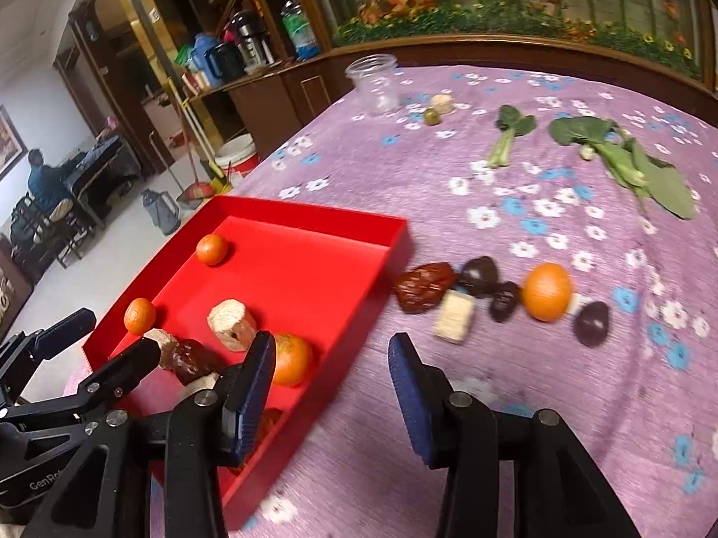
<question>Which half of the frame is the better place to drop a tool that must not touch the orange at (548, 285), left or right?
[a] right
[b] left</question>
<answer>[b]</answer>
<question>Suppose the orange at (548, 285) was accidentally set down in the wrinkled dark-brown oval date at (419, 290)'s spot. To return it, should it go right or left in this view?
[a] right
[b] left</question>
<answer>[a]</answer>
